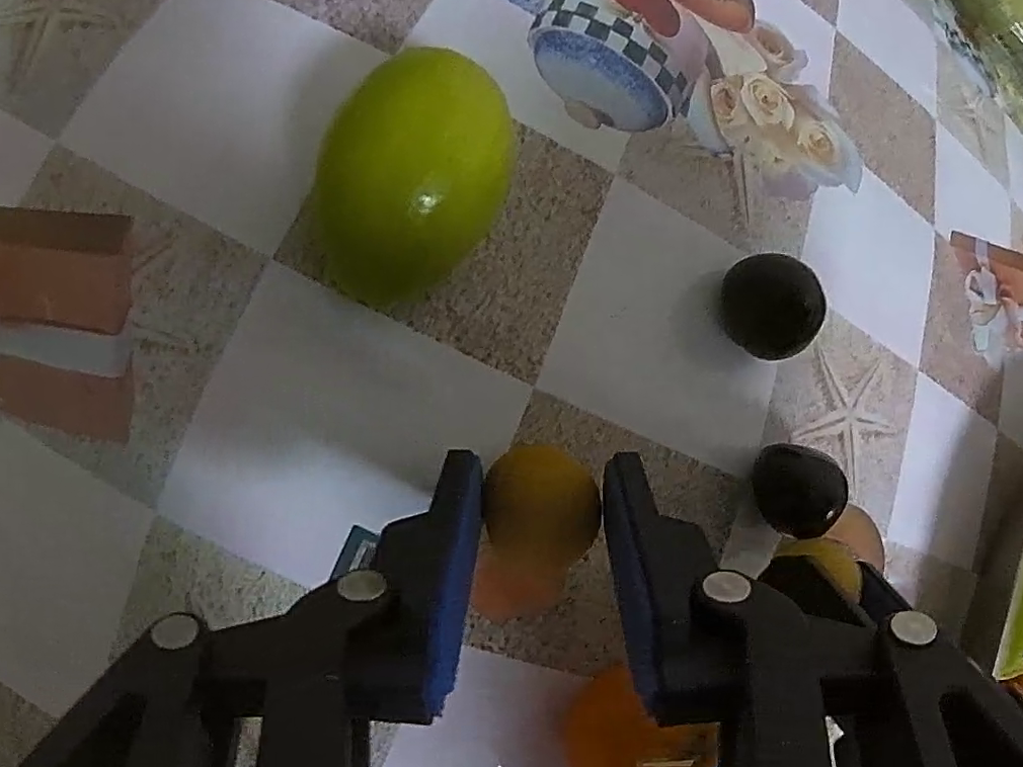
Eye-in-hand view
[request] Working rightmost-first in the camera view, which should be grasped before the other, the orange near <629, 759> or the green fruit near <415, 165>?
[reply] the orange
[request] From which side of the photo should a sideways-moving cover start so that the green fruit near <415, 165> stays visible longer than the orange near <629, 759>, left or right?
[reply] right
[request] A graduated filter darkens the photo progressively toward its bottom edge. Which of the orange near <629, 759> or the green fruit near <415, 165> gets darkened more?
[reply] the orange
